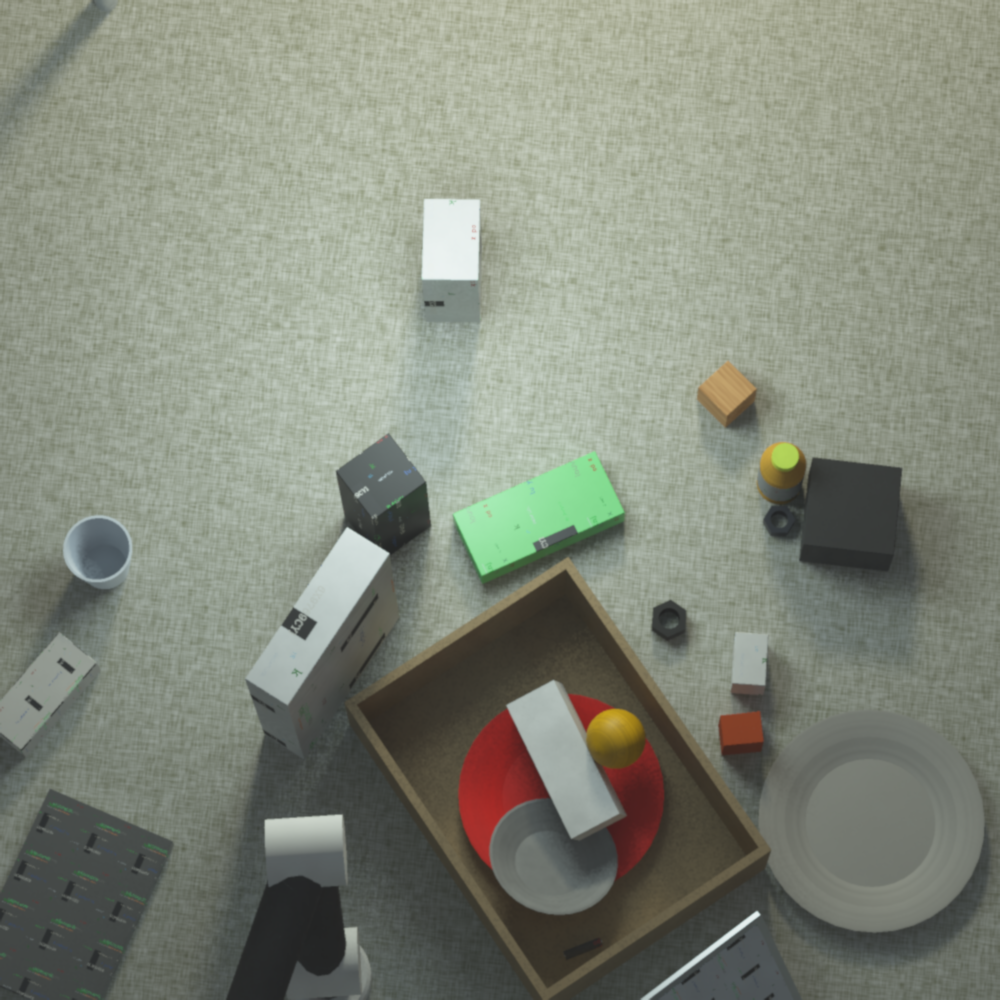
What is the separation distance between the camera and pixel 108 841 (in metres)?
4.193

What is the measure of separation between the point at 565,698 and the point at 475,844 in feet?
0.633

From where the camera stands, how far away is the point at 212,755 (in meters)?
4.239

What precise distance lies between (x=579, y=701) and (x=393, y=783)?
0.773ft

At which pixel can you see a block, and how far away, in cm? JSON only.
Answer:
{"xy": [566, 760], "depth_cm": 416.1}

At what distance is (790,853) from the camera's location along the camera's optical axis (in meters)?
4.189

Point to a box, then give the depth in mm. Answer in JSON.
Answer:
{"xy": [749, 663], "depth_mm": 4209}

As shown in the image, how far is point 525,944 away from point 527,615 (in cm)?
37.6

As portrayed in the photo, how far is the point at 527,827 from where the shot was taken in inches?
164.95

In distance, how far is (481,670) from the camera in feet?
13.971

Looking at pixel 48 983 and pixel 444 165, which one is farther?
pixel 444 165

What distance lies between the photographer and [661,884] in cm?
419.0

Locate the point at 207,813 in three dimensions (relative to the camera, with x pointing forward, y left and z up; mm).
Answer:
(4221, 332, -356)

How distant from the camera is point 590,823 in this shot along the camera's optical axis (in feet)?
13.596

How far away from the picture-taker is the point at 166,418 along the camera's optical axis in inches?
171.10

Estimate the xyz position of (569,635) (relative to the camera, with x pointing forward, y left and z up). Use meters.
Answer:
(4.268, -0.080, -0.156)

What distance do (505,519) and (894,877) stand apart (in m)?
0.601

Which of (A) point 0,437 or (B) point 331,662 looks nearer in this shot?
(B) point 331,662
